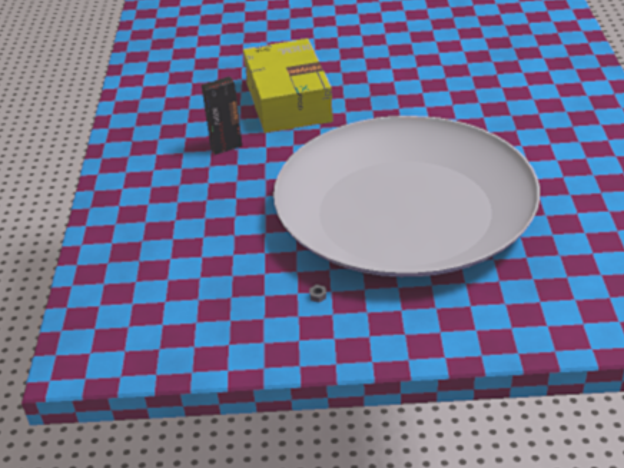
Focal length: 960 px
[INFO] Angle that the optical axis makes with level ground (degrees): 39
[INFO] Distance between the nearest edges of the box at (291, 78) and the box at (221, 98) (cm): 2.8
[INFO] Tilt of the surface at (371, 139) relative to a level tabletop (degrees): 33
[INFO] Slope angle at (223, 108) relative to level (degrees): 90
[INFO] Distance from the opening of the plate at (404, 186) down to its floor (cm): 2.6
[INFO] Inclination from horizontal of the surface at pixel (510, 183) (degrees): 30
